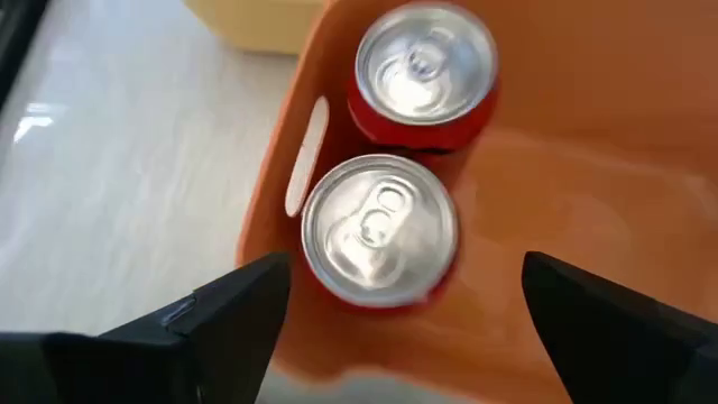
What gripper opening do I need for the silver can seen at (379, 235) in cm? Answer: Close to 5.6 centimeters.
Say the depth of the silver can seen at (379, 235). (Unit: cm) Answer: Roughly 13.0 centimeters from the viewpoint.
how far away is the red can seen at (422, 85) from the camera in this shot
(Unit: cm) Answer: Roughly 14.4 centimeters from the viewpoint.
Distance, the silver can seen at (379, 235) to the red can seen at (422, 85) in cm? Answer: Roughly 6.2 centimeters in a straight line.
